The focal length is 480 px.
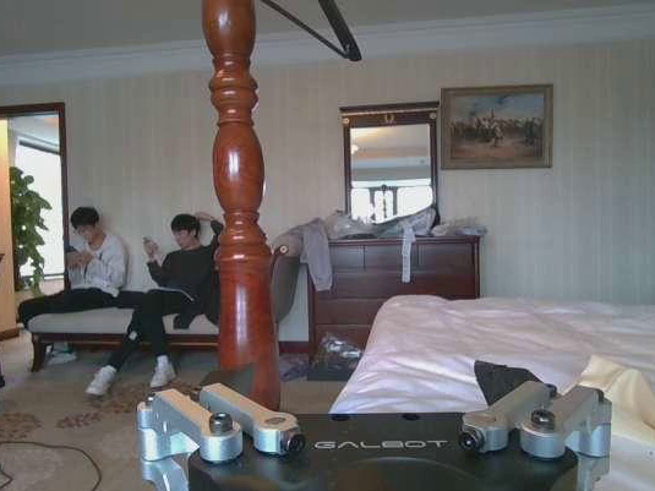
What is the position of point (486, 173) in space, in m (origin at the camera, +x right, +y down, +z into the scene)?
(1.201, -0.542, 3.608)

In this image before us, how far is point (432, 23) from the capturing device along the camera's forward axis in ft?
11.95

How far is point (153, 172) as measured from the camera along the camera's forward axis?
13.226 ft

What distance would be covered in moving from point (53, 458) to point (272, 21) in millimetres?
3103

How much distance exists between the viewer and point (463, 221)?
328.5cm

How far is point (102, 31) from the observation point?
374.6 centimetres

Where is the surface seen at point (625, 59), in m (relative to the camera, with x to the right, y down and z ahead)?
(2.161, -1.351, 3.453)

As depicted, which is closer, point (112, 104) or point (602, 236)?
point (602, 236)

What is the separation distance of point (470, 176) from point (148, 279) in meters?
2.72

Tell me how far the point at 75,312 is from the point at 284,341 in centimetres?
151.7

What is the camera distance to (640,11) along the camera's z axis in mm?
3433

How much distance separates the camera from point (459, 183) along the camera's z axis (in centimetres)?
363.8

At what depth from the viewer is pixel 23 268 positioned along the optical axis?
5.21 m

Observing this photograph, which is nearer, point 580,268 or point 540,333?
point 540,333

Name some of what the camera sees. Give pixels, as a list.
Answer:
- clothes hanger (303, 10)

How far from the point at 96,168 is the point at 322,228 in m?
2.14

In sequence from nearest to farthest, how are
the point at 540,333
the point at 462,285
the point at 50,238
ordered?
the point at 540,333 < the point at 462,285 < the point at 50,238

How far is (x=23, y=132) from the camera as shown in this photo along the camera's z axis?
4.39 meters
